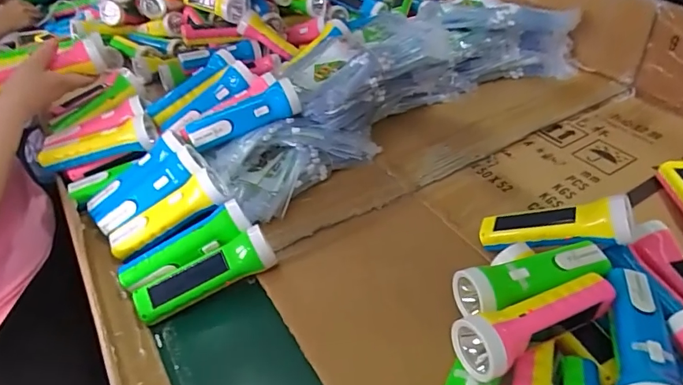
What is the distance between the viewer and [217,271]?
52.2 cm

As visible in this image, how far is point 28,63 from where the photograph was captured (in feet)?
2.229

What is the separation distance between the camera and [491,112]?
2.513ft

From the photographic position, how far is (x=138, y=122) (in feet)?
2.273

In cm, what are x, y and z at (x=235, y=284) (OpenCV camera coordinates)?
(-13.0, 11.3, 54.5)

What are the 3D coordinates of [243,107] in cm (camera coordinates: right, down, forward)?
(-14.4, -12.4, 65.3)

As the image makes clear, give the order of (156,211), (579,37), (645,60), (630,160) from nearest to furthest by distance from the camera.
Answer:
(156,211) < (630,160) < (645,60) < (579,37)

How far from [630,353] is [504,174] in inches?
12.97

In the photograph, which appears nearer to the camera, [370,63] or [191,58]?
[370,63]

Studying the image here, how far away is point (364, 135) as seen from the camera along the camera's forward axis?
0.725 m

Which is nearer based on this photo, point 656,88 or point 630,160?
point 630,160

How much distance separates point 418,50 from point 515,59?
22.8 cm

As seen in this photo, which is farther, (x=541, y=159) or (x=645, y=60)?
(x=645, y=60)

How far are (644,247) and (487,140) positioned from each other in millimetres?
282

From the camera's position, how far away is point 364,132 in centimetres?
72.5

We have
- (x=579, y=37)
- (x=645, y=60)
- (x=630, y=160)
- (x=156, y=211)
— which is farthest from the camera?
(x=579, y=37)

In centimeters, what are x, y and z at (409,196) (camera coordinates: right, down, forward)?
(9.8, 0.6, 63.6)

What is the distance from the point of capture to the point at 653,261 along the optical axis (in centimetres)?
47.3

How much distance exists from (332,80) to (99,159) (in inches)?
14.59

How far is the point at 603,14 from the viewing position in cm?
79.7

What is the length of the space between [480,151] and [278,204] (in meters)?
0.325

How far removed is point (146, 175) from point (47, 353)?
290 mm

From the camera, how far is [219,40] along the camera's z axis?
0.969 meters
